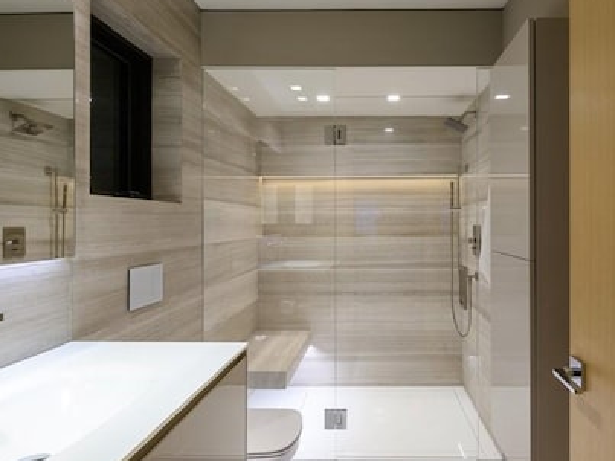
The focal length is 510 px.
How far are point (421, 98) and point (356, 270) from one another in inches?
43.7

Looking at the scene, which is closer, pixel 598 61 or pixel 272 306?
pixel 598 61

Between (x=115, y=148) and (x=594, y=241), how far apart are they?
2.04 metres

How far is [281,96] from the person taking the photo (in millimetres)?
2994

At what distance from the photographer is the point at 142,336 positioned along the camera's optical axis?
212cm

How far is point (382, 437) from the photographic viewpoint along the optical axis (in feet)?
9.53

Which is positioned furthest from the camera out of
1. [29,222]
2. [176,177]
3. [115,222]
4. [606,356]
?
[176,177]

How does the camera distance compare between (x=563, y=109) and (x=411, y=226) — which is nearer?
(x=563, y=109)

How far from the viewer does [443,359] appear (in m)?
3.17

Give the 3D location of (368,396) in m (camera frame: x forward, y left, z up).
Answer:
(3.10, -0.38, -1.01)

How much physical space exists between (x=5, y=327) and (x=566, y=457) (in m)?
1.81

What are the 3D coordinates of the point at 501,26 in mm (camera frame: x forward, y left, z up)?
(2656, -1029, 1079)

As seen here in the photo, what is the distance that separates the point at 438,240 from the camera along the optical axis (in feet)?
10.3

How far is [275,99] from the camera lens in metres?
3.01

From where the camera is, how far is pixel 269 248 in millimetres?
3144

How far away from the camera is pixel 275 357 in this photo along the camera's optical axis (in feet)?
10.1

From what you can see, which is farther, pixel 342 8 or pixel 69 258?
pixel 342 8

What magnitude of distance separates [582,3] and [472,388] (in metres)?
2.34

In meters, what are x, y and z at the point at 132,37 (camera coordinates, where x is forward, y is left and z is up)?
(2.26, 0.73, 0.81)

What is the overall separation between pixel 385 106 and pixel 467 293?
1.23 m

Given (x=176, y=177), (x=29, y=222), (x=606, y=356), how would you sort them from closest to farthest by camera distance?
1. (x=606, y=356)
2. (x=29, y=222)
3. (x=176, y=177)

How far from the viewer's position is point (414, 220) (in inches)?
124

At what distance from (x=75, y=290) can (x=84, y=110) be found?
0.57 metres
